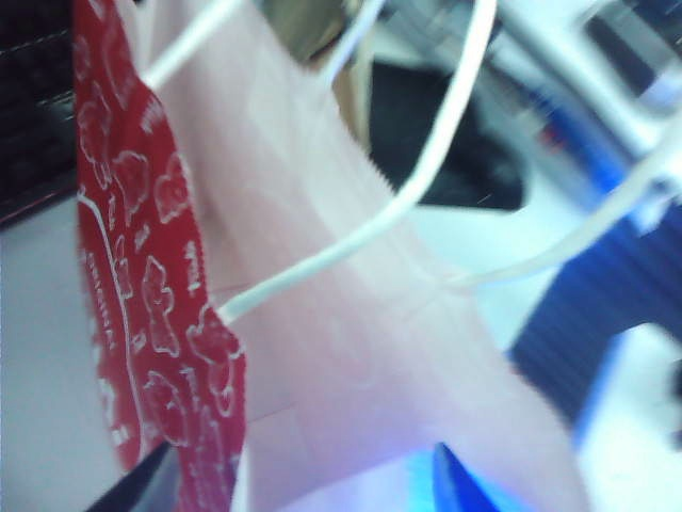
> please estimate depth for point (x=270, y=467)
~33.1cm
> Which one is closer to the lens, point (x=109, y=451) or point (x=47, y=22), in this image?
point (x=109, y=451)
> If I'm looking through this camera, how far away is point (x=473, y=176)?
~53.9cm
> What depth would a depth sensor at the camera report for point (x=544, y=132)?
~61.2cm
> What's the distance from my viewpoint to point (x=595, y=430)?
~44.8cm
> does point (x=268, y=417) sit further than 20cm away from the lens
yes
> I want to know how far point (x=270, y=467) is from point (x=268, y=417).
~3.3cm
